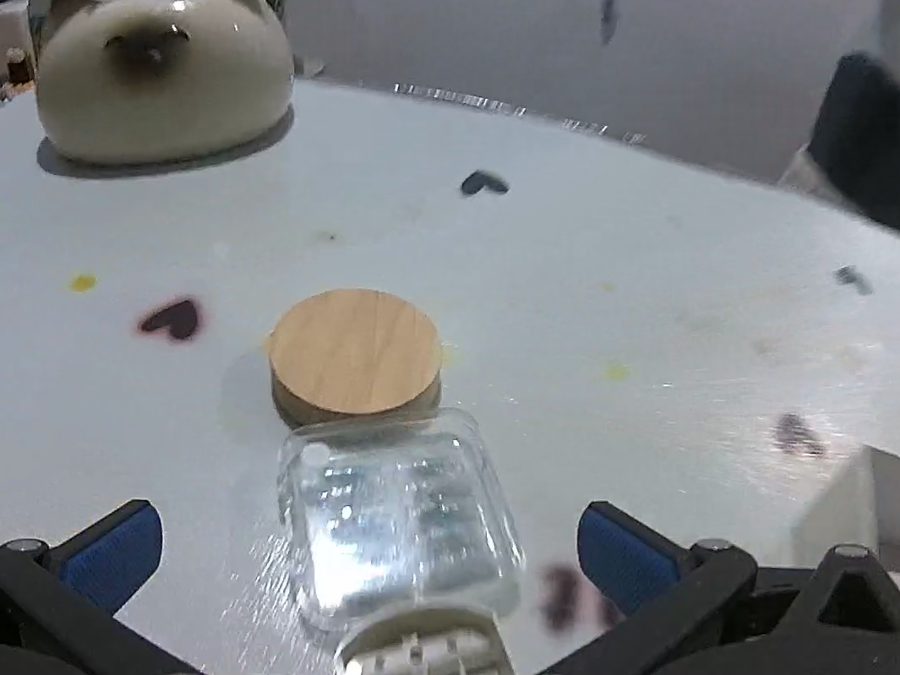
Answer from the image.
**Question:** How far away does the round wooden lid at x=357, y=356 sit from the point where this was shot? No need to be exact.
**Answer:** ~24 centimetres.

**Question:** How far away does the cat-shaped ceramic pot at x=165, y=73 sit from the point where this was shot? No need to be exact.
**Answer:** ~33 centimetres.

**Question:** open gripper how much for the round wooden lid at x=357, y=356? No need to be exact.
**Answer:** ~7 centimetres.

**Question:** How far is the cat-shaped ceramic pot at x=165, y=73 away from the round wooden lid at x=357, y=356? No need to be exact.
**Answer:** ~22 centimetres.

